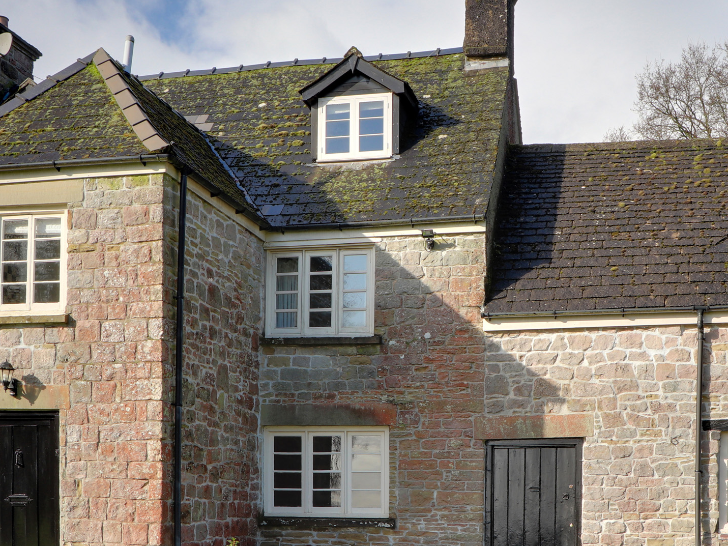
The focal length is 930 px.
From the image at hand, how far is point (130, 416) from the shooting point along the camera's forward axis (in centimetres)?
1145

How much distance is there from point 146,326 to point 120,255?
0.96 m

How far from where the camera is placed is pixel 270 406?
13932mm

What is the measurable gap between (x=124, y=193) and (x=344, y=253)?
356 cm

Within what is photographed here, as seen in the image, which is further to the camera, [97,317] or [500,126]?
[500,126]

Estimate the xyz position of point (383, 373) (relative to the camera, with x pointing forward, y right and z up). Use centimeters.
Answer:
(1347, 29, -146)

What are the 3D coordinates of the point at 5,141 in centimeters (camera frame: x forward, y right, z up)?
(1278, -466, 172)

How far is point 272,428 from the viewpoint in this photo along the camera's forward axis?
14.0 m

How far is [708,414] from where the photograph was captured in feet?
39.8

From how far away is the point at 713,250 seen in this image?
13.0 m

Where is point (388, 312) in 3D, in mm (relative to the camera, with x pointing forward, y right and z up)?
(13633, 372, -574)

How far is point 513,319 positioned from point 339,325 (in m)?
2.65

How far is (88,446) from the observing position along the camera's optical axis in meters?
11.6

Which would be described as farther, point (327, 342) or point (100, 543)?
point (327, 342)

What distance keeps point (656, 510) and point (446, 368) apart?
347 centimetres

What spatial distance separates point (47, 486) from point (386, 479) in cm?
445

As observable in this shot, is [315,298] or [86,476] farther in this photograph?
[315,298]

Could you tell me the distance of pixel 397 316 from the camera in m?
13.6

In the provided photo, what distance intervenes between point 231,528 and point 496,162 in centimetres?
662

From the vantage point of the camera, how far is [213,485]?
12471 millimetres

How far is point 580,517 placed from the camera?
12415mm
